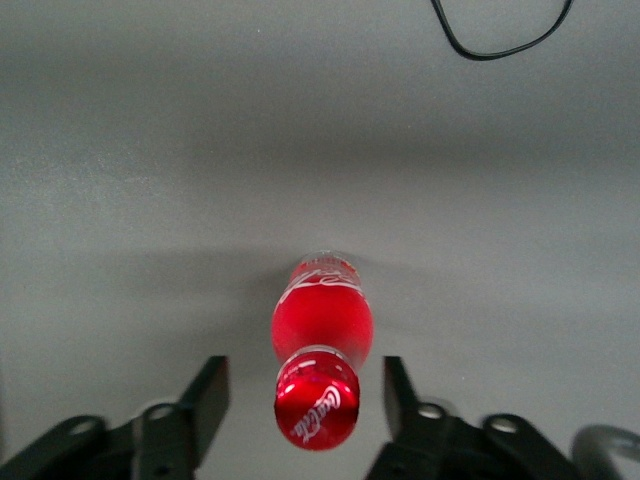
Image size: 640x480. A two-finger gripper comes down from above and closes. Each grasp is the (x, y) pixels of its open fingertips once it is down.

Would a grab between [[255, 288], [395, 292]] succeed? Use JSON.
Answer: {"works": false, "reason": "misses"}

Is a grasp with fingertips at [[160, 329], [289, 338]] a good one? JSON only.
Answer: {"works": false, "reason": "finger_hits_object"}

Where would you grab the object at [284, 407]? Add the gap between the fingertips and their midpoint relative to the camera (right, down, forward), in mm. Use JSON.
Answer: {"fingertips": [[253, 369], [381, 371]], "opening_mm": 52, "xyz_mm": [-3, 52, 155]}

